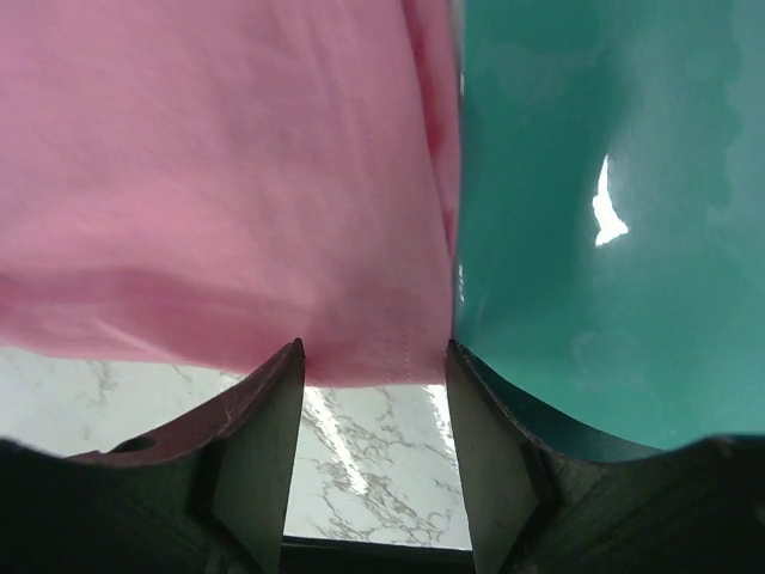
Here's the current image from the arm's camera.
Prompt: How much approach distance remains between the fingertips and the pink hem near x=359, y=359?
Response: About 0.007 meters.

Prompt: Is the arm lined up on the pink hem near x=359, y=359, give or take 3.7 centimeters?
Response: Yes.

